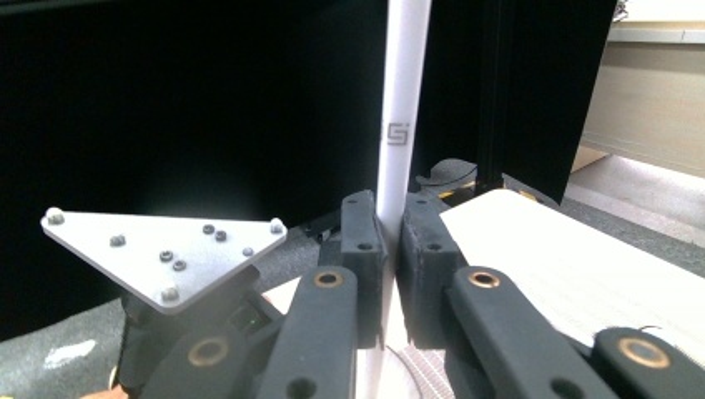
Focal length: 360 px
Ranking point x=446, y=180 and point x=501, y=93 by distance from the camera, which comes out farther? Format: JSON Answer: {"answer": "point x=446, y=180"}
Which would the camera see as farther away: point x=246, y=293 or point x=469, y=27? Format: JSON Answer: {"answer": "point x=469, y=27"}
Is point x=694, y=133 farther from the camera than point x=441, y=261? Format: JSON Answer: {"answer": true}
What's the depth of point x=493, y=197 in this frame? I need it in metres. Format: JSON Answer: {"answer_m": 0.58}
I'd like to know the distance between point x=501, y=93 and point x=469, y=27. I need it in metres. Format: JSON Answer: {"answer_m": 0.29}
